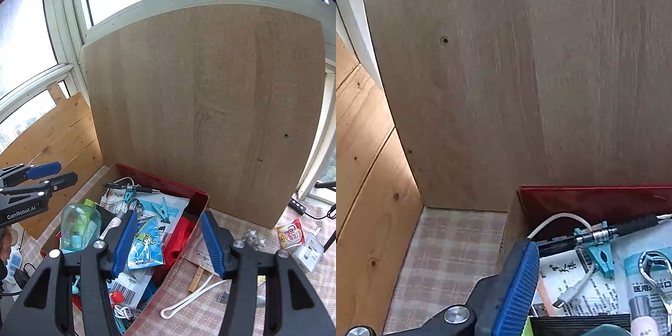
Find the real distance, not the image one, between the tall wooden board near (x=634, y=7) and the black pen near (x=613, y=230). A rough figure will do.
7 in
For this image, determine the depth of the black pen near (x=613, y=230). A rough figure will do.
11 in
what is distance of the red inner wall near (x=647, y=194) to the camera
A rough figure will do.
11 in
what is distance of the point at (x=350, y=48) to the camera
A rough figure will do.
16 in
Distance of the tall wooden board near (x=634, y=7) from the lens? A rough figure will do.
9 in
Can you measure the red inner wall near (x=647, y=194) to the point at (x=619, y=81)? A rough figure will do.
4 in
